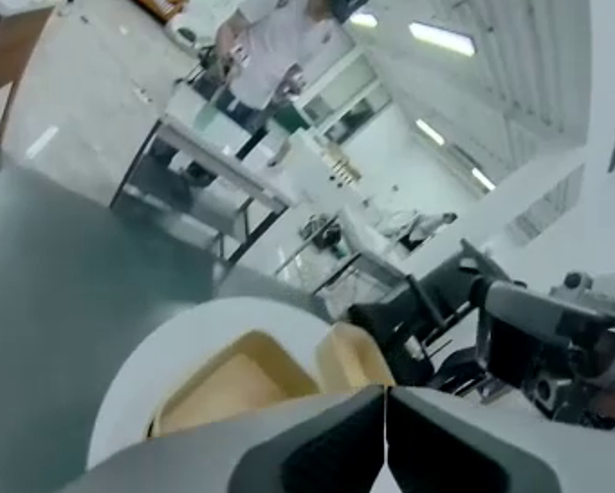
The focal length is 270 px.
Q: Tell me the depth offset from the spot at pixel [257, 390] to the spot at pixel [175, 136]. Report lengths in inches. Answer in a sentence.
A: The camera's distance to the spot at pixel [175, 136] is greater than its distance to the spot at pixel [257, 390] by 27.2 in.
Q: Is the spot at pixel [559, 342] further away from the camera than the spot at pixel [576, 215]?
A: nope
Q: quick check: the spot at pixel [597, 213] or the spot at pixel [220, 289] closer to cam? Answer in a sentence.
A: Of the spot at pixel [597, 213] and the spot at pixel [220, 289], the lower depth value goes to the spot at pixel [220, 289].
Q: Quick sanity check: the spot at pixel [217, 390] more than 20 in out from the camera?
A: nope
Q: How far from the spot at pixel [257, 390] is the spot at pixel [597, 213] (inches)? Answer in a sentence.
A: Going straight from the spot at pixel [597, 213] to the spot at pixel [257, 390] covers 122.1 in.
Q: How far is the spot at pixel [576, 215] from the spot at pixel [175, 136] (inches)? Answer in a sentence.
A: Going straight from the spot at pixel [576, 215] to the spot at pixel [175, 136] covers 123.5 in.
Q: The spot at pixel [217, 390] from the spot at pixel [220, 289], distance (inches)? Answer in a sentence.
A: Measured point to point, the spot at pixel [217, 390] and the spot at pixel [220, 289] are 41.4 in apart.
